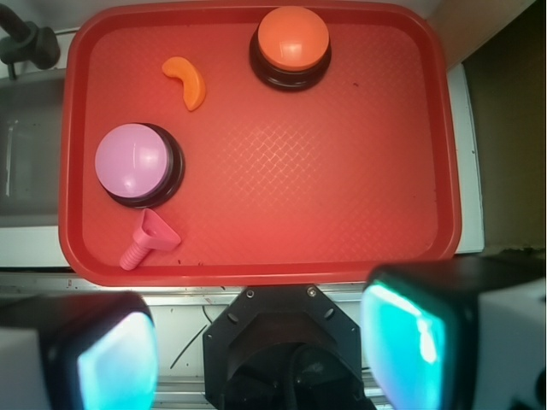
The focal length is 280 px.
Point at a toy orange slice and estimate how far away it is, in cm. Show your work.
Location: (187, 82)
Edge pixels: (171, 57), (201, 103)
Apparent size = √((201 - 171)² + (103 - 57)²) = 55 px
Real size ≈ 5.8 cm
Distance from the camera = focal length × real size / apparent size = 280 × 5.8 / 55 = 29.5 cm
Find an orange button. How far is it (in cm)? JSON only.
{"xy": [293, 38], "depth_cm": 26.4}
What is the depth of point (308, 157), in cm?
28.9
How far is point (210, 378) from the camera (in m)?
0.24
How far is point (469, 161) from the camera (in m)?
0.30
